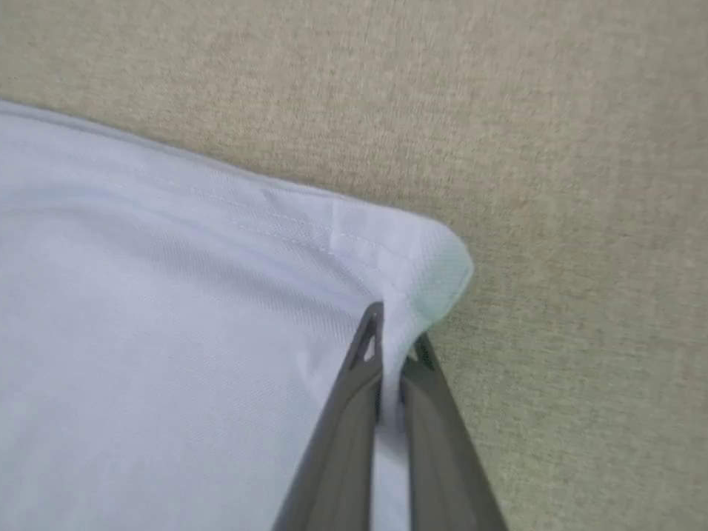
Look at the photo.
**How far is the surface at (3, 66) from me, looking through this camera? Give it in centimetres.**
Maybe 18 cm.

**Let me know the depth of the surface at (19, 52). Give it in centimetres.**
I'd say 18 cm.

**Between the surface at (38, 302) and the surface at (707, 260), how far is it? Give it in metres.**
Best guess: 0.25 m.

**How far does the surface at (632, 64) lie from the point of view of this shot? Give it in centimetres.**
About 12 cm from the camera.

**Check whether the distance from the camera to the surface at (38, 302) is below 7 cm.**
no

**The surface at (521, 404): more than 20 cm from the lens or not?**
no

